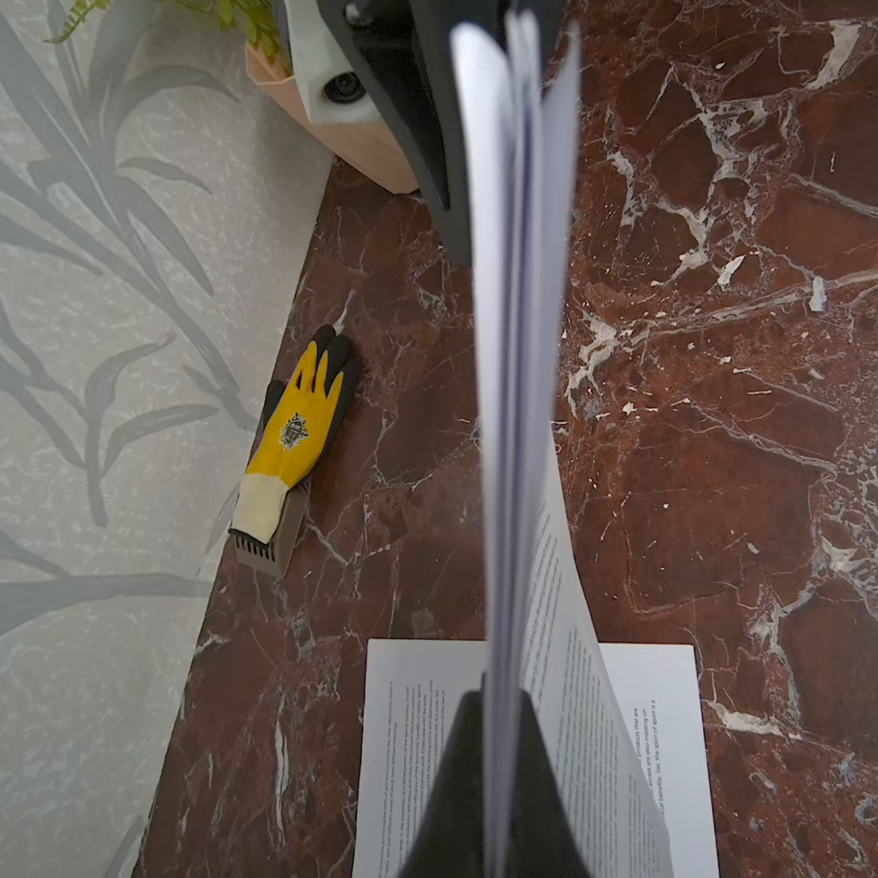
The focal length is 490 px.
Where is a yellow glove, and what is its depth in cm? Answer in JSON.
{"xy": [312, 397], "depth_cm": 57.8}
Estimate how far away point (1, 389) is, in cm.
46.3
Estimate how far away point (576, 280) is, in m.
0.473
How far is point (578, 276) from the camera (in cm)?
47.4
